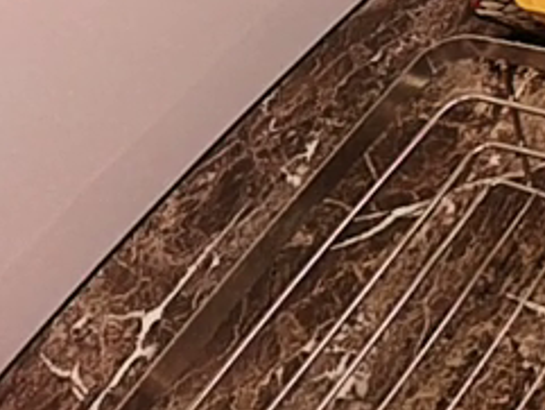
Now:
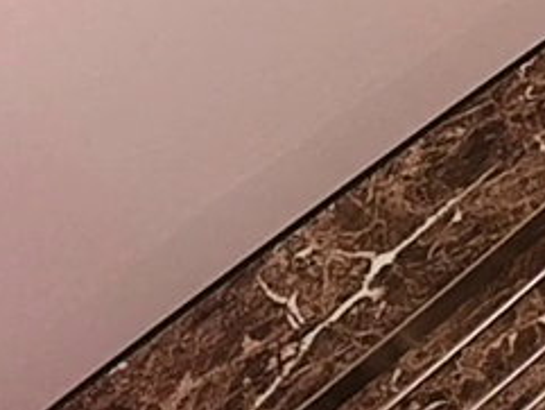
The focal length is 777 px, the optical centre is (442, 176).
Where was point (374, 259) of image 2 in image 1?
[144, 317]
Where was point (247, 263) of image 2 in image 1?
[31, 344]
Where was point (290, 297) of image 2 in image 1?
[73, 370]
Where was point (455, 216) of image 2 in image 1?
[213, 261]
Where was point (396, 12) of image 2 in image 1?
[132, 69]
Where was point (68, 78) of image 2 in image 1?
out of view
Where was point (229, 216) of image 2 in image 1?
[6, 299]
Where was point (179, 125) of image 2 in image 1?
out of view
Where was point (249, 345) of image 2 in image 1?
out of view
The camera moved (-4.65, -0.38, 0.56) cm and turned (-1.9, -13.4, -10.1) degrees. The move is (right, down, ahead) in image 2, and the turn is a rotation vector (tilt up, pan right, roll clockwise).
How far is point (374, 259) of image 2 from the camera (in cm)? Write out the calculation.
Same point in image 1: (144, 317)
Lens distortion: too large to triangulate
Depth by eye ≈ 51.0 cm
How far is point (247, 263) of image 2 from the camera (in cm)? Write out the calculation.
Same point in image 1: (31, 344)
Lens distortion: too large to triangulate
Depth by eye ≈ 58.3 cm
